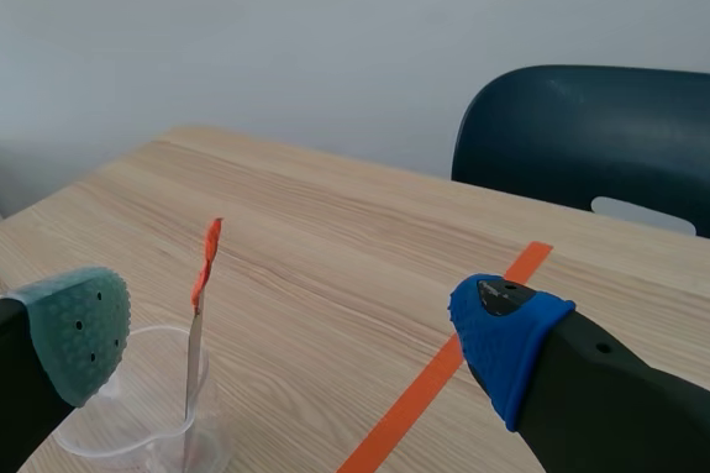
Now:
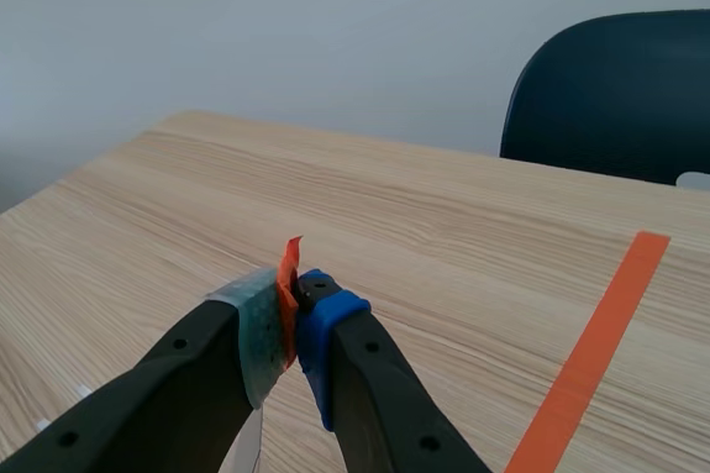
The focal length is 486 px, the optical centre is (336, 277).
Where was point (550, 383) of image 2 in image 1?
[438, 348]
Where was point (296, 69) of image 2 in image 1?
[292, 91]
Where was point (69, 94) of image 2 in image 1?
[89, 105]
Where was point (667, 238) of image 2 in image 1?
[550, 247]
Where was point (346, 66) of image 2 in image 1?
[336, 90]
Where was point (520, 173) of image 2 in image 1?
[453, 192]
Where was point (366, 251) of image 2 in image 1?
[321, 249]
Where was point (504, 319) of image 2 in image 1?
[415, 303]
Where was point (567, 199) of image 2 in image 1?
[484, 214]
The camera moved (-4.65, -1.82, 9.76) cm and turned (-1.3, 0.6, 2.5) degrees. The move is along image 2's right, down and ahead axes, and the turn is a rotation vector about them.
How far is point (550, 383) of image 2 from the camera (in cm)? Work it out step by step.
Match in image 1: (438, 348)
Lens distortion: small
Corrected for the turn = (438, 348) rotated by (1.3, -0.6, -2.5) degrees = (435, 332)
Shift in x = 435 - 550 = -115 px
Pixels from centre = 435 - 336 = 99 px
Depth = (focal length × move right - pixels from centre × move ahead) / shift = (486 × (-4.65) - 99 × 9.76) / (-115) = (-2259.9 - 966.24) / (-115) = -3226.14 / (-115) = 28.1 cm
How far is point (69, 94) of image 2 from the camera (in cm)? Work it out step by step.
Match in image 1: (89, 105)
Lens distortion: small
Corrected for the turn = (89, 105) rotated by (1.3, -0.6, -2.5) degrees = (73, 103)
Shift in y = 103 - 94 = 9 px, too small to triangulate
Depth by eye ≈ 92.7 cm
